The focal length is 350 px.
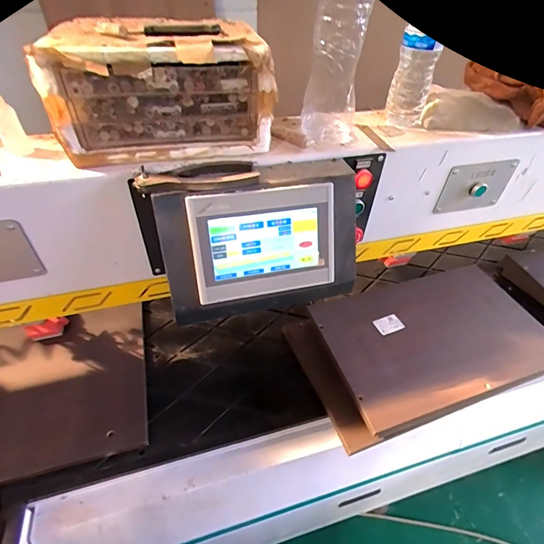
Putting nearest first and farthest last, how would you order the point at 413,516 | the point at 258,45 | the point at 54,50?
1. the point at 54,50
2. the point at 258,45
3. the point at 413,516

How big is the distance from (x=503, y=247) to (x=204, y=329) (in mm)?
981

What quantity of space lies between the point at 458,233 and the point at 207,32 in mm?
613

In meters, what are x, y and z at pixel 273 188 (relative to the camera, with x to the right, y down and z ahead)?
(0.003, -0.112, 0.463)

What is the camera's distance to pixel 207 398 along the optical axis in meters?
0.725

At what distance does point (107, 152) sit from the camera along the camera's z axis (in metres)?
0.453

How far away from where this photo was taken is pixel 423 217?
2.216 ft

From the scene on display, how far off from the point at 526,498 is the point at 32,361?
71.19 inches

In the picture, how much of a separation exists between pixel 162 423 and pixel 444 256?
93.5 cm

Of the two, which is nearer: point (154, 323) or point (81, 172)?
point (81, 172)

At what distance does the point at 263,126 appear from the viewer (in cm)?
47.2

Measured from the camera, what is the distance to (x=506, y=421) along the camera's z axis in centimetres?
83.1

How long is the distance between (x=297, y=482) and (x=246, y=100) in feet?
2.310

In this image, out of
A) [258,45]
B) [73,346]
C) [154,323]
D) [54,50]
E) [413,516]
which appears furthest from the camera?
[413,516]

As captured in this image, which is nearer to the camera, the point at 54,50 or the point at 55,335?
the point at 54,50

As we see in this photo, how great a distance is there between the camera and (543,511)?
1.352 meters

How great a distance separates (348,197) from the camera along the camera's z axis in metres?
0.500

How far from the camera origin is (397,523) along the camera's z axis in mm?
1281

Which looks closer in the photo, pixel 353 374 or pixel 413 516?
pixel 353 374

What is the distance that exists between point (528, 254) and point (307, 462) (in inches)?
31.19

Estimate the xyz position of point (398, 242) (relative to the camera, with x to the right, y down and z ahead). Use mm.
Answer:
(259, -61, 708)

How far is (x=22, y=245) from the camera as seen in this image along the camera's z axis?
1.548ft

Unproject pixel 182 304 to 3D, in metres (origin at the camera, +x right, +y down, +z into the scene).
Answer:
(-0.125, 0.046, 0.485)
